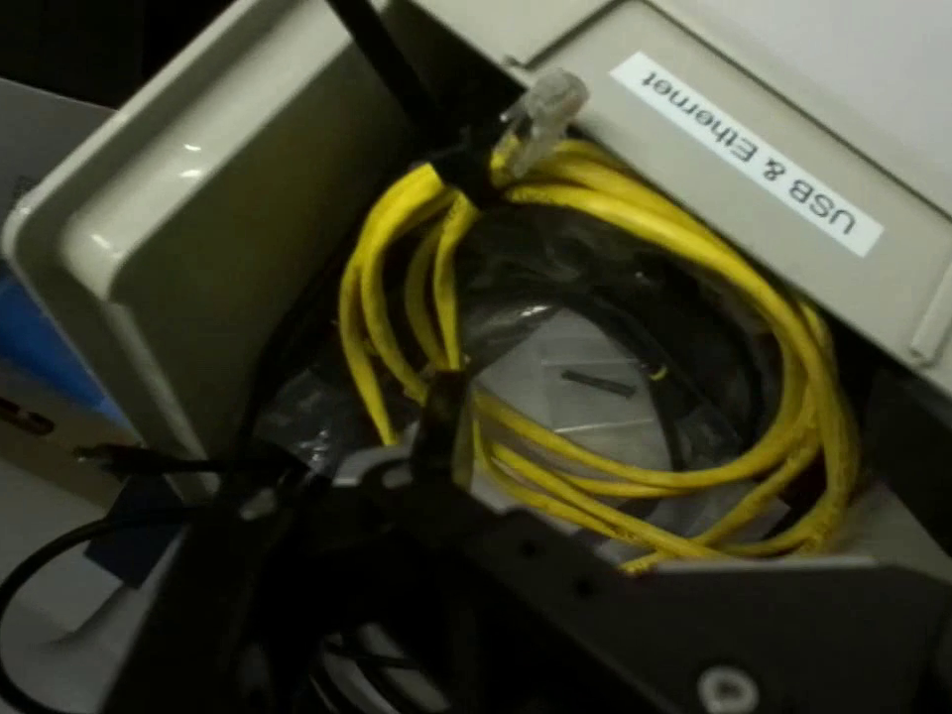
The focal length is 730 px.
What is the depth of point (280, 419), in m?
0.255
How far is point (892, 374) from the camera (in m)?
0.153
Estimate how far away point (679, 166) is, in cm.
15.7
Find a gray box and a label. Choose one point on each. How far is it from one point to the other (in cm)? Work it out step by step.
Gray box: pixel (871, 297), depth ≈ 15.7 cm
Label: pixel (750, 154), depth ≈ 16.3 cm
Gap in the image plane ≈ 4.1 cm
Depth gap = 16.3 − 15.7 = 0.6 cm
Distance = √(gap in the image plane² + depth gap²) = √(4.1² + 0.6²) = 4.1 cm
